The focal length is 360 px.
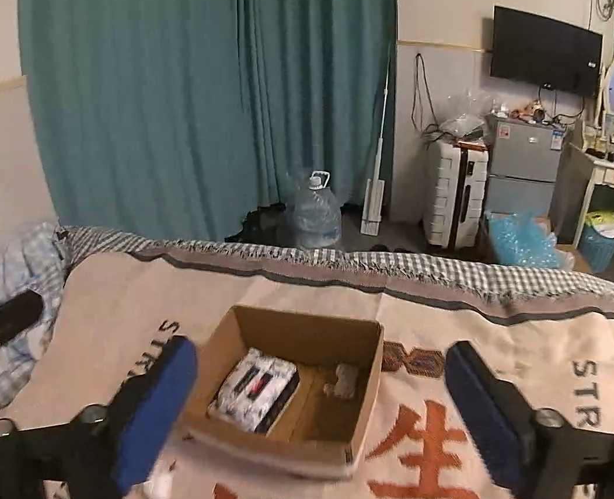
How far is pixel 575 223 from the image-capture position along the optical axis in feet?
5.415

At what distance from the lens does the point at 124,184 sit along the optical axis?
1.222 meters

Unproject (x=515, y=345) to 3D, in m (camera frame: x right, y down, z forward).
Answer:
(0.338, 0.159, 0.501)

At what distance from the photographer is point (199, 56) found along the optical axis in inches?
60.14

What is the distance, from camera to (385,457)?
1.283 ft

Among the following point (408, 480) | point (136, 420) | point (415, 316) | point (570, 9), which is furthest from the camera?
point (570, 9)

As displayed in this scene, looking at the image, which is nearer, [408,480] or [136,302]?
[408,480]

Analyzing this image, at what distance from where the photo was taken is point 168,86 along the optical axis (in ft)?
4.461

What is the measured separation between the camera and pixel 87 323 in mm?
563

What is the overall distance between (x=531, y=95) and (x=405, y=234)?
118.0 cm

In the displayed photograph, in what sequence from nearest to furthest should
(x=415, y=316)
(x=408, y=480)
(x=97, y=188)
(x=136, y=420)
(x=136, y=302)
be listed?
(x=136, y=420), (x=408, y=480), (x=415, y=316), (x=136, y=302), (x=97, y=188)

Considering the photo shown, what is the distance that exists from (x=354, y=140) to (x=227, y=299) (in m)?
1.780

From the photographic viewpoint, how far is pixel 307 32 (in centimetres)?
189.6

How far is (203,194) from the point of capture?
1.775 m

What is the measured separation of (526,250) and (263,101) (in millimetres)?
1730

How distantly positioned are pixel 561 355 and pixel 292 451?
434mm

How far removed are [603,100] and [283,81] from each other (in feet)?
6.612

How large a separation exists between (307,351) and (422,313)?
220mm

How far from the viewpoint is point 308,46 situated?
194.3cm

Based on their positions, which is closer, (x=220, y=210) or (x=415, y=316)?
(x=415, y=316)

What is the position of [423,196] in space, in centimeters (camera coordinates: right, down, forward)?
(73.4, -33.1, 217.9)

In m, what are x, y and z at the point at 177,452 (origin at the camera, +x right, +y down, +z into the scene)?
(-0.180, 0.279, 0.416)
